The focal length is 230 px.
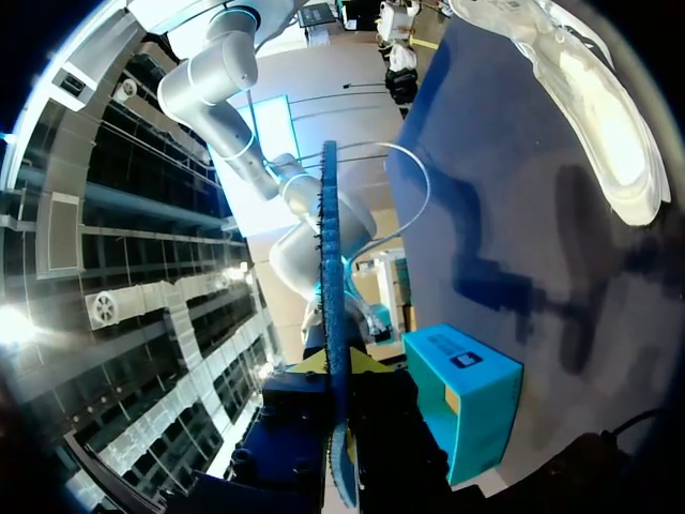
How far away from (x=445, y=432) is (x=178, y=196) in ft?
18.140

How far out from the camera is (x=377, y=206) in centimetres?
210.6

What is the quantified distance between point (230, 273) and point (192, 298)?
65.63 inches

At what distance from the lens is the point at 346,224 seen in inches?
13.40

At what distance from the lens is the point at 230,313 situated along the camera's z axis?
551.6 centimetres

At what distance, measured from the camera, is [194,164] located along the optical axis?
174.19 inches

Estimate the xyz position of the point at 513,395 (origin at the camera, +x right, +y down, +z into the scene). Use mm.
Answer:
(314, 243, 267)

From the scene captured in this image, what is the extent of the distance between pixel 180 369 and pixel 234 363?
171.0cm

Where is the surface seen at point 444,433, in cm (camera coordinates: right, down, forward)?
(29.7, 48.7, 45.8)

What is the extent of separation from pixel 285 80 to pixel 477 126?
98.85 inches

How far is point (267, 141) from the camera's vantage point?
138.5 centimetres

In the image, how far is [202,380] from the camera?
142.58 inches

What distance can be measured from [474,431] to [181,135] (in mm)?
6245

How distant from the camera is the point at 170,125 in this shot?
3.356 metres

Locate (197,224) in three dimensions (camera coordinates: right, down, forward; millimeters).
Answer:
(-3379, -896, 4537)

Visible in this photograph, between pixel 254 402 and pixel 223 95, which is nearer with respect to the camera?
pixel 223 95

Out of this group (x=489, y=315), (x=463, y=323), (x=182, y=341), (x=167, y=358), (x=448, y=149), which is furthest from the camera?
(x=182, y=341)

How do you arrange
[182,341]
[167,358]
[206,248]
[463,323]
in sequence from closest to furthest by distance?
[463,323], [167,358], [182,341], [206,248]

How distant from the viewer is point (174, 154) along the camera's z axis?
3781 mm

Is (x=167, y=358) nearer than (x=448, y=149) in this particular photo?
No

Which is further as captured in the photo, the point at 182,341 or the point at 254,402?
the point at 254,402

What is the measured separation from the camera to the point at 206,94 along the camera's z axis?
25.3 centimetres

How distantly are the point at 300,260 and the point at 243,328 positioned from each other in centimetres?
599.0
